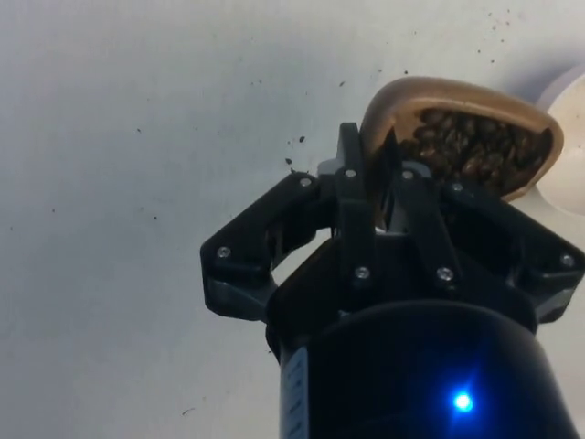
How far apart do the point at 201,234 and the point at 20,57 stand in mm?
184

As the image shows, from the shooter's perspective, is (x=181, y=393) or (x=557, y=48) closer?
(x=557, y=48)

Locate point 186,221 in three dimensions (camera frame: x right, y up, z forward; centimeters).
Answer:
(-8.9, 0.6, 46.0)

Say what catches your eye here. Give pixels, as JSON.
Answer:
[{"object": "cup", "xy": [457, 137]}]

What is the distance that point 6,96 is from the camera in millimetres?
402

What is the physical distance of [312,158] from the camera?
17.23 inches

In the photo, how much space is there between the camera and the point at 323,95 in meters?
0.41

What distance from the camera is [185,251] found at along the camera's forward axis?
0.47 m

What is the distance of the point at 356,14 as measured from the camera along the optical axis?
388 mm

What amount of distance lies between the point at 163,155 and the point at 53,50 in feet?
0.34

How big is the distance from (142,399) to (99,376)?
0.05 m

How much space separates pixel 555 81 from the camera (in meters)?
0.39

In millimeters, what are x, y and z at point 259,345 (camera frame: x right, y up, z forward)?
(-33, -110, 527)

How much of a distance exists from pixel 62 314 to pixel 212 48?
0.890 ft

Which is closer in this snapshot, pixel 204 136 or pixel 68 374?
pixel 204 136

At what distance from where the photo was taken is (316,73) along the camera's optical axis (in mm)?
406

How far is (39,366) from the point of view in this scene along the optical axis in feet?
1.72

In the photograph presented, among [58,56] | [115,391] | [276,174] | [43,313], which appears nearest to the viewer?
[58,56]
